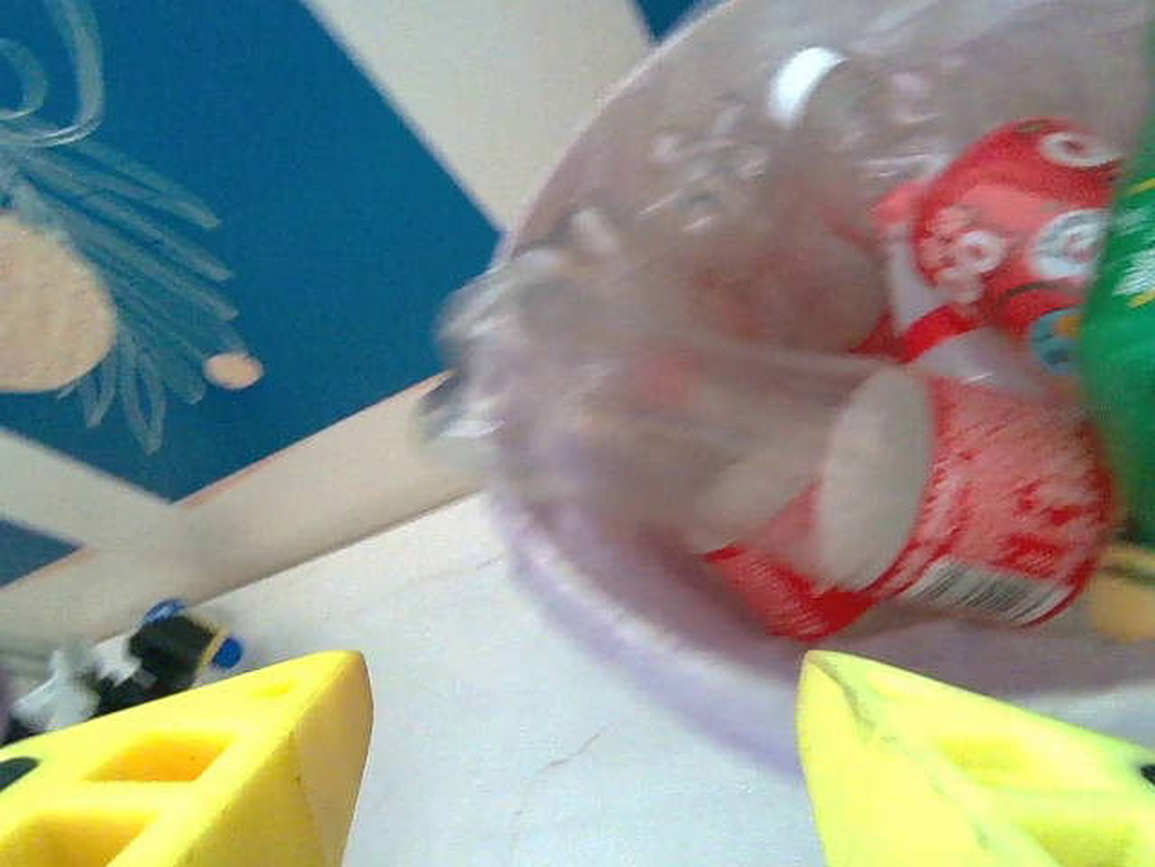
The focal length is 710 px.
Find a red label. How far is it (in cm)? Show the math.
Location: (1007, 226)
Opposite edges: (986, 321), (1034, 119)
Apparent span = √((1034 - 986)² + (321 - 119)²) = 208 px
True span ≈ 6.1 cm
Depth = focal length × true span / apparent span = 710 × 6.1 / 208 = 20.8 cm
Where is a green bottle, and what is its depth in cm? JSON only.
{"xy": [1116, 335], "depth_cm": 14.8}
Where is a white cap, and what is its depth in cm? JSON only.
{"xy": [787, 94], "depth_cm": 27.9}
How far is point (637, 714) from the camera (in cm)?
46.1
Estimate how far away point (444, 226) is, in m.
0.418
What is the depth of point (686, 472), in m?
0.182
